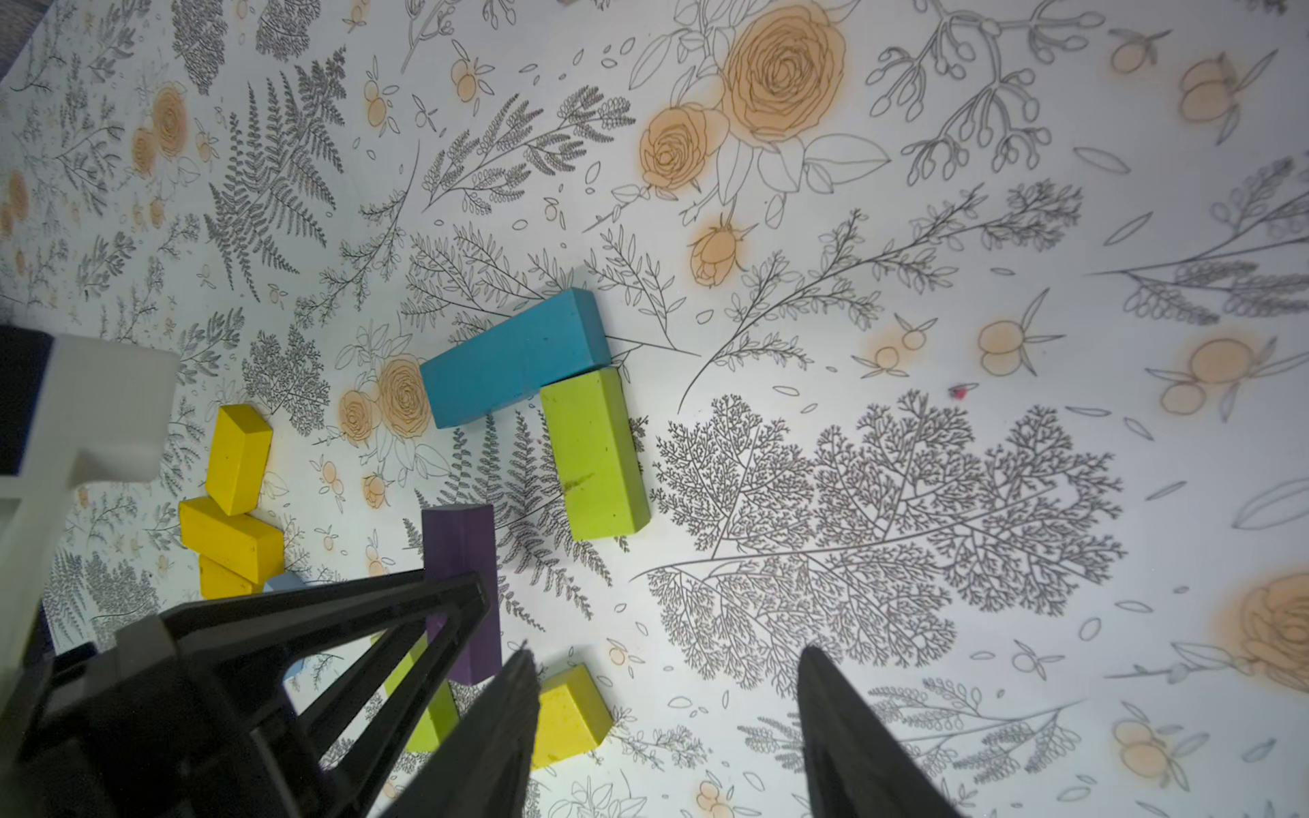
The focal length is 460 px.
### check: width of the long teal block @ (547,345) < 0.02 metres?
no

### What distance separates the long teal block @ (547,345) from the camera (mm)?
Roughly 180 millimetres from the viewpoint.

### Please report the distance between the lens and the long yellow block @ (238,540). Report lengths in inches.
Looks like 11.4 inches.

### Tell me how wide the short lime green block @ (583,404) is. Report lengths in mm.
33 millimetres, roughly.

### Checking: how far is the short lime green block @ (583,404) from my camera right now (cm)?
About 17.7 centimetres.

